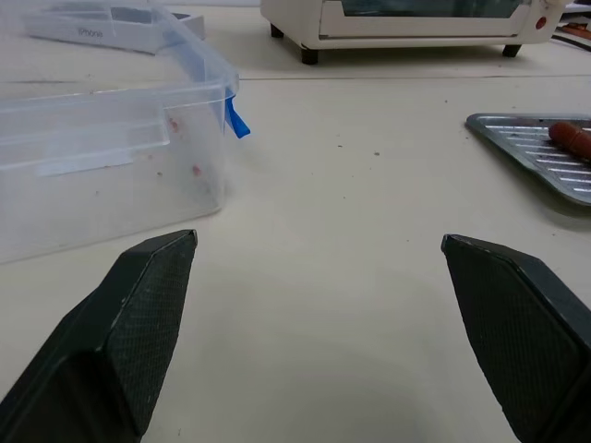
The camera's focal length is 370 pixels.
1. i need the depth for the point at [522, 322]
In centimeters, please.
6.8cm
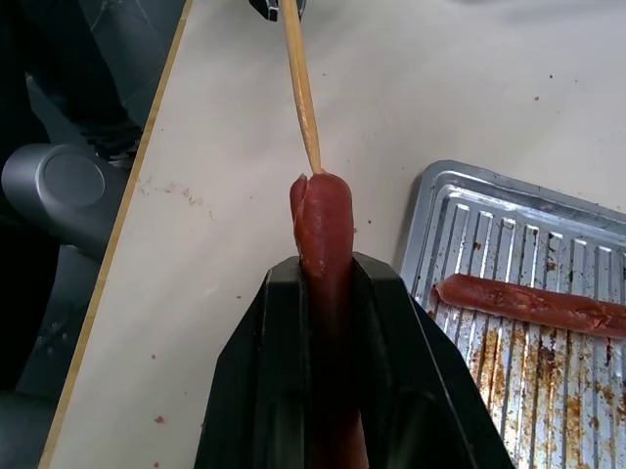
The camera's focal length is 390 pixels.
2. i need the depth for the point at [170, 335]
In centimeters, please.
19.5cm
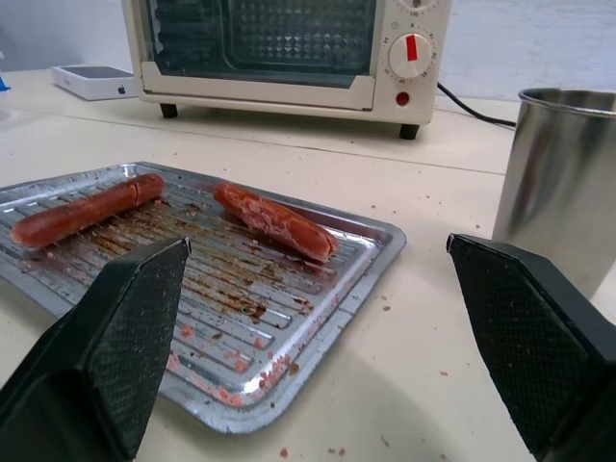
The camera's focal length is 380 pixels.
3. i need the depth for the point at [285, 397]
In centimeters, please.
11.9cm
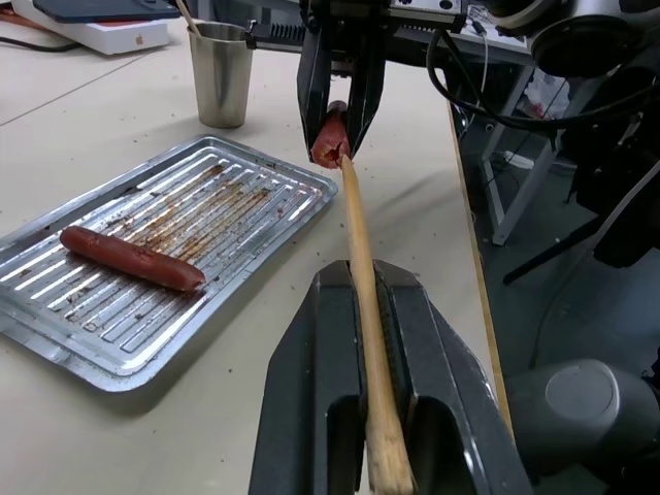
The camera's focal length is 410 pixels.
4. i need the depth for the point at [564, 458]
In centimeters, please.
35.1cm
